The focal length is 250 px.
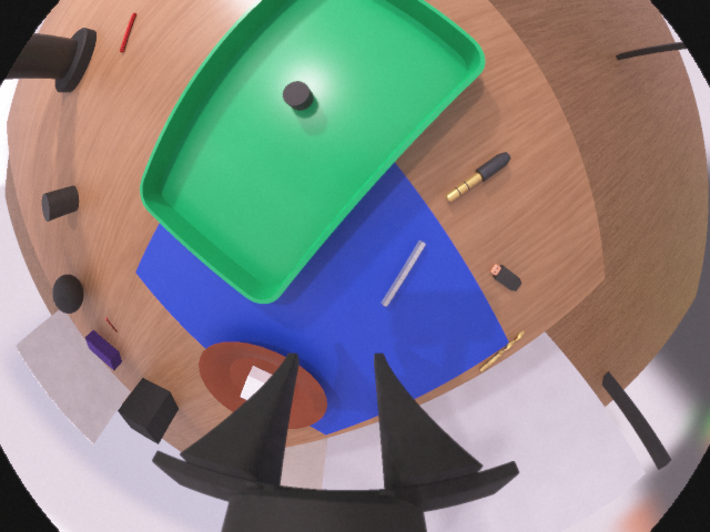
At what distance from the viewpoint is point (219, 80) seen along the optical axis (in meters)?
0.123

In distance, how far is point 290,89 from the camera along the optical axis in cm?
11.7

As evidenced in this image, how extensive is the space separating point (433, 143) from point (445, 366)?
0.644 feet

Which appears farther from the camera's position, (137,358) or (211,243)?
(137,358)

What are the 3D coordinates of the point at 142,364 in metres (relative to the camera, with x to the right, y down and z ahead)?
(-0.312, 0.144, 0.247)

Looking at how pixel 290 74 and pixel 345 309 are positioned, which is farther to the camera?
pixel 345 309

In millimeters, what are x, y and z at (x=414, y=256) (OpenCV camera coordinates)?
(41, -7, 169)

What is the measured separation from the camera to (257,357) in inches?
8.26

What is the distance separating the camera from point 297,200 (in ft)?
0.518

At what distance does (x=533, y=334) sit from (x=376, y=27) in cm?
30.1

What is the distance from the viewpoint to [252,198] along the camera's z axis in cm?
15.8

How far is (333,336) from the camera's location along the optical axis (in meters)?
0.204

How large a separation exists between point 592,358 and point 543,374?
7.120 ft

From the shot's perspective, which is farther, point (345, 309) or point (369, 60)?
point (345, 309)

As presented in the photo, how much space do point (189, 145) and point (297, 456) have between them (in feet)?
6.397

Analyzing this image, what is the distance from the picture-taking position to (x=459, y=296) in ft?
0.611

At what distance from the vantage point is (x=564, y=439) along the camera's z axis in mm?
276
